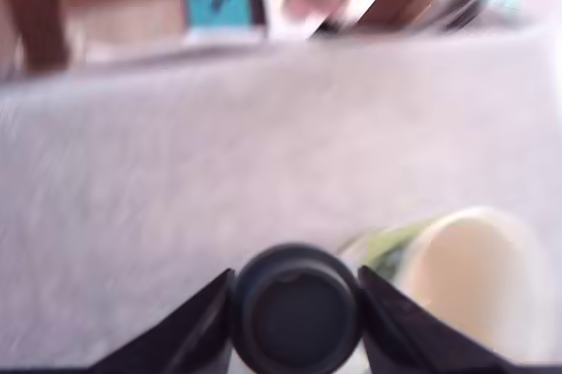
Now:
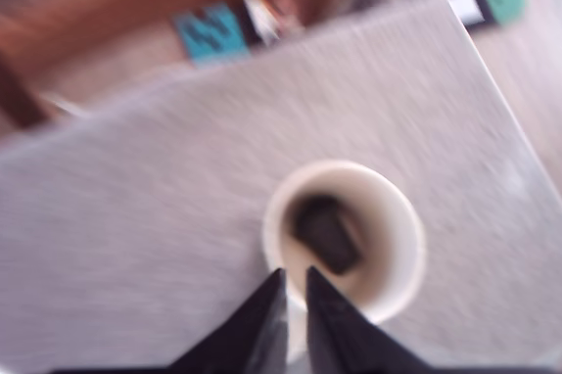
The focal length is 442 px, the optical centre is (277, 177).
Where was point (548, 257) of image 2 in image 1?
out of view
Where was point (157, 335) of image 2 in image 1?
hidden
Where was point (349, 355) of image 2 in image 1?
on the gripper
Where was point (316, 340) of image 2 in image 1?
on the gripper
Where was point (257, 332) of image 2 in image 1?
on the gripper
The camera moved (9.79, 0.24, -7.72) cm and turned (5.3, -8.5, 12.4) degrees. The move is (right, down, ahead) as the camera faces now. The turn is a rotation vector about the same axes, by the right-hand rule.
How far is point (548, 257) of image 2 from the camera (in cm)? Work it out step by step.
Same point in image 1: out of view, so can't triangulate
Estimated depth ~ 33.8 cm
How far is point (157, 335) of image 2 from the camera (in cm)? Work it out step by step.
Same point in image 1: hidden, so can't triangulate
Estimated depth ~ 27.9 cm
